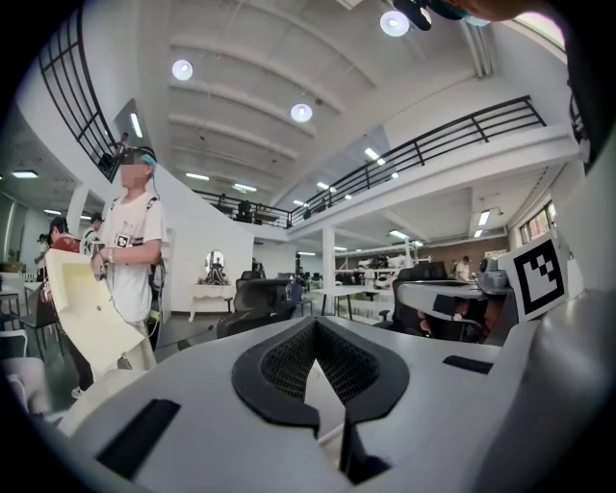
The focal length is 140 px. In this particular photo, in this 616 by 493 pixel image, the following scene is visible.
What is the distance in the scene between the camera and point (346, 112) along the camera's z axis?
12.483 ft

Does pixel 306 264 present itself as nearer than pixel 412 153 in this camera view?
No

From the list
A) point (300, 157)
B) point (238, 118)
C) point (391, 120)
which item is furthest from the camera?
point (300, 157)

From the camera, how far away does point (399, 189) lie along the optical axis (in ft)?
7.767

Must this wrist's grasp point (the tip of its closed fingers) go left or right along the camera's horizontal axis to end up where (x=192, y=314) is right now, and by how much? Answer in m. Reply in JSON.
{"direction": "left", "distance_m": 2.478}

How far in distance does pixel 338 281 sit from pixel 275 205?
227.12 inches

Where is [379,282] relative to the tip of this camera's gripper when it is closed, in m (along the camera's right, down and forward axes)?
(1.378, 0.743, 2.683)

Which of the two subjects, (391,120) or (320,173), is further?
(320,173)

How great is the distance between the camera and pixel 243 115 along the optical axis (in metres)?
3.870

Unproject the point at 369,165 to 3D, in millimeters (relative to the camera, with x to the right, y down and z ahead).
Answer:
(1370, -1908, 3142)

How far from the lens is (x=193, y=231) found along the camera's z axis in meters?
2.804

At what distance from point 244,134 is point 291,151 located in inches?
81.42

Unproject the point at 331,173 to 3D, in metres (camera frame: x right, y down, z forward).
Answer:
(0.935, -3.412, 6.640)

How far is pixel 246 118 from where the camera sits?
403.7cm

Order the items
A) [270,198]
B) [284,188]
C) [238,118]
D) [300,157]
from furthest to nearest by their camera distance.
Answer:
[270,198] > [284,188] > [300,157] > [238,118]

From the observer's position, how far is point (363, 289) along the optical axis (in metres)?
2.964

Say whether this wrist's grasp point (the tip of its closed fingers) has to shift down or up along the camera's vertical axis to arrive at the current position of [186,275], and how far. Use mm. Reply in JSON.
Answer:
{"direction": "down", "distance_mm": 654}

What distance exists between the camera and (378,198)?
2.726 m

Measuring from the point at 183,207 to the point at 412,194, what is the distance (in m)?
4.747

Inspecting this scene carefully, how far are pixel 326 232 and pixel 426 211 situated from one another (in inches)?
106.66

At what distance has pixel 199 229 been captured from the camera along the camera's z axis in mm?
2896

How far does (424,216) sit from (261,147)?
21.470ft

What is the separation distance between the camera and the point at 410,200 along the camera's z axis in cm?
227.2

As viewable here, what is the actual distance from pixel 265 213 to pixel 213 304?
4438 mm

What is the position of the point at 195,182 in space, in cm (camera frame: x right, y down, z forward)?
(-641.2, -339.7, 642.6)

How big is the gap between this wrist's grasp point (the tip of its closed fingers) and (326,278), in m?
3.691

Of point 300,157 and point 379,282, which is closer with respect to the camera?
point 379,282
